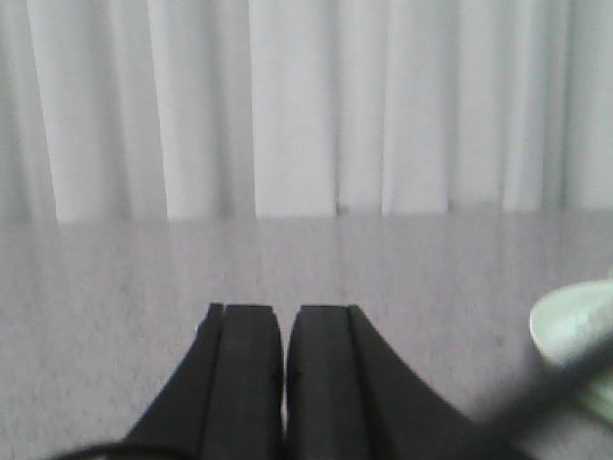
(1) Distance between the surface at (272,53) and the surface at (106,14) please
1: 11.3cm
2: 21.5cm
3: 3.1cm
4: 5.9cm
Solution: 2
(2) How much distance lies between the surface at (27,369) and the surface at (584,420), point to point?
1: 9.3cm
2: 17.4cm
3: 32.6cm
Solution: 3
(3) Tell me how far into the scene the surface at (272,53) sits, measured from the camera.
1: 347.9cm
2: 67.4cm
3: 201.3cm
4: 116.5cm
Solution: 2
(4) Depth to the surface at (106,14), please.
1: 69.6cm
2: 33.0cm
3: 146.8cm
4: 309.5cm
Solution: 1
